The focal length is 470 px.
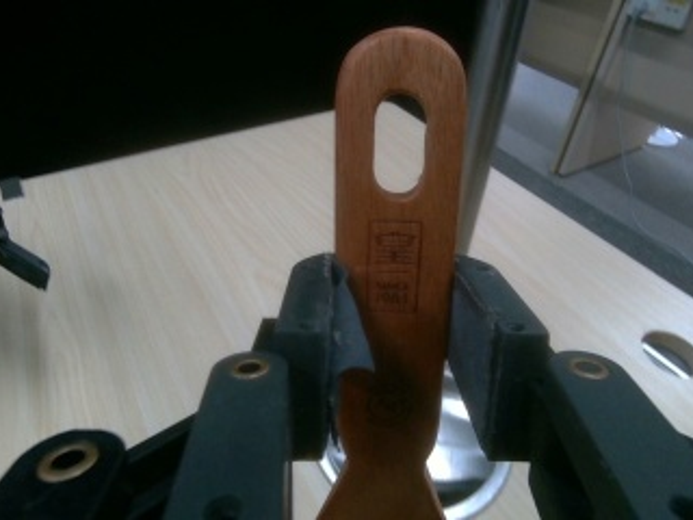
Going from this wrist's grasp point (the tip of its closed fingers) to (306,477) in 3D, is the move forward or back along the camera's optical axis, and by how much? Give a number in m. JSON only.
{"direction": "forward", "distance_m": 0.200}

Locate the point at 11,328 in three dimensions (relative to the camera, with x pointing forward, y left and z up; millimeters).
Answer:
(392, 281, -57)

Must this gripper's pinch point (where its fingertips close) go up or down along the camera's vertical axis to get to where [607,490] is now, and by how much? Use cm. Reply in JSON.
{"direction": "down", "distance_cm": 1.7}

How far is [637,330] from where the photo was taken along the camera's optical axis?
0.42 metres

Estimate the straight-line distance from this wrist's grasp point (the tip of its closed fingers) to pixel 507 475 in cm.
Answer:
26.5

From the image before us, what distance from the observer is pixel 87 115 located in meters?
0.68

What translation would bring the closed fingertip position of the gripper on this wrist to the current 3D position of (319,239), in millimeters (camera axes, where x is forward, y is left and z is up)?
(383, 37, 28)

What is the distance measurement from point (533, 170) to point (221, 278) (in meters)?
1.85

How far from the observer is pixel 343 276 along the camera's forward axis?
0.287 feet

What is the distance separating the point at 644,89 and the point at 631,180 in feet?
1.65

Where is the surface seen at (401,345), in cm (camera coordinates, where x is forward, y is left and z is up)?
(8.9, -1.0, -1.6)

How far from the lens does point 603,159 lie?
1.99 m

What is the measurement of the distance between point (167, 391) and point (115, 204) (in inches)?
10.36

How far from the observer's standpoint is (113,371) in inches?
14.38

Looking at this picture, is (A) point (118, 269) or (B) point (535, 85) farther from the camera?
(B) point (535, 85)

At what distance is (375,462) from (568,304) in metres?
0.40

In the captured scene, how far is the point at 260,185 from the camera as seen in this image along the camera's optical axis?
0.56 m

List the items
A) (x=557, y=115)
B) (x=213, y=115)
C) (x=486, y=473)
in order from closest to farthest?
(x=486, y=473) < (x=213, y=115) < (x=557, y=115)

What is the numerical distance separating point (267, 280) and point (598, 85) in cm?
169.9

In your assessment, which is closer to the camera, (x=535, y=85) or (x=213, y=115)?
(x=213, y=115)

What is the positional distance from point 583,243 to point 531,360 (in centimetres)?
49.6

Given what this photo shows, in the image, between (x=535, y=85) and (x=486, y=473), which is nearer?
(x=486, y=473)

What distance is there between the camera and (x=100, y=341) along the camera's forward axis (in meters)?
0.39

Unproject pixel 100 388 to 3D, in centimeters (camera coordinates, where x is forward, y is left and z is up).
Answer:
(35.4, 18.6, -9.8)

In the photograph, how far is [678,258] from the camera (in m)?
1.62

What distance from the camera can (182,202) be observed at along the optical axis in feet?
1.74

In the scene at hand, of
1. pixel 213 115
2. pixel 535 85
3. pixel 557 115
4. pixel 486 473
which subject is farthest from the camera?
pixel 535 85
